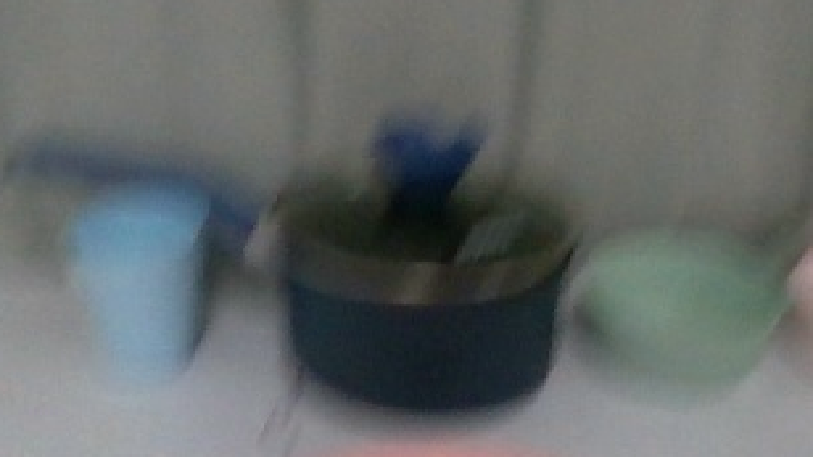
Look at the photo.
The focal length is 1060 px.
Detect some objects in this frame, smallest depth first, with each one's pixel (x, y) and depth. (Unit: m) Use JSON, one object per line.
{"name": "light blue cup", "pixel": [135, 254], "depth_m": 0.561}
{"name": "green bowl", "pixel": [695, 310], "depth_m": 0.657}

